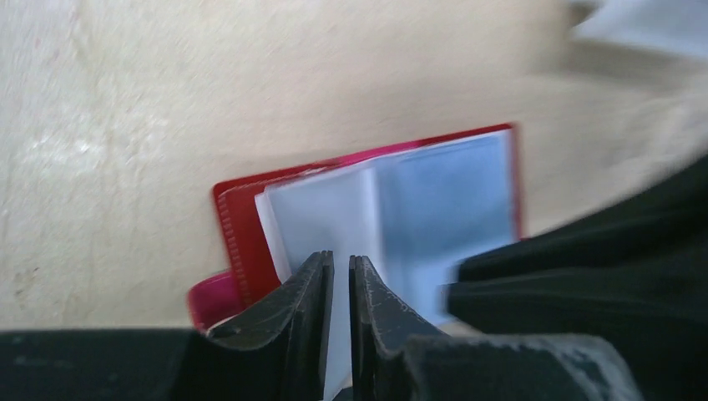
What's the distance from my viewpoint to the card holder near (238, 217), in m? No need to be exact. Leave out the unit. 0.16
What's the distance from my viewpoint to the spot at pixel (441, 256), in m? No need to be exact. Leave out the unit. 0.19
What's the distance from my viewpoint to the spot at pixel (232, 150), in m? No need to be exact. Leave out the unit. 0.16
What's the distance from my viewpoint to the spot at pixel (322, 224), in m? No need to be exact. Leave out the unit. 0.17
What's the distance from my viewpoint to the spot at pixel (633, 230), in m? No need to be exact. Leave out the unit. 0.11
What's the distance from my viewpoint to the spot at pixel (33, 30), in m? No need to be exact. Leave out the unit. 0.13
